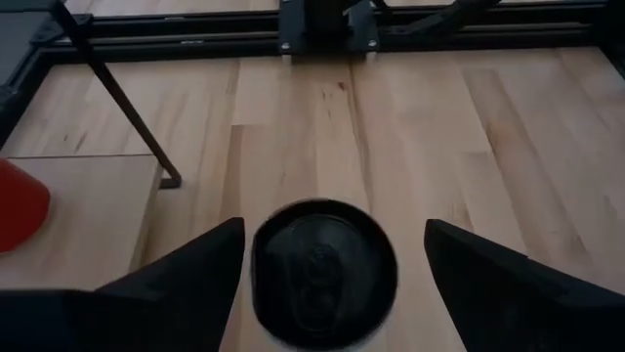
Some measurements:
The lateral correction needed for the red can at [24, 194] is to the left.
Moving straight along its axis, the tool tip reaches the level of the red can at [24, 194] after 10.9cm.
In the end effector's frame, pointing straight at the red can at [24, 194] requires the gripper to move down.
